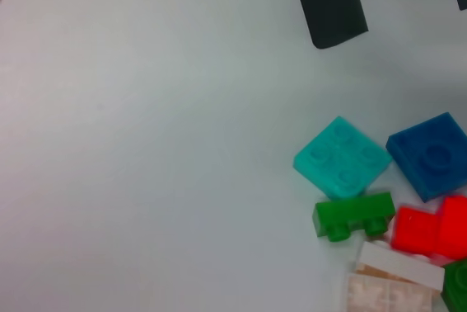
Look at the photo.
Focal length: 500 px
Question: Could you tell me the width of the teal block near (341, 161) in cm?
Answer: 3.1

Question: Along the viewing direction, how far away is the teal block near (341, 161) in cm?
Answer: 21.8

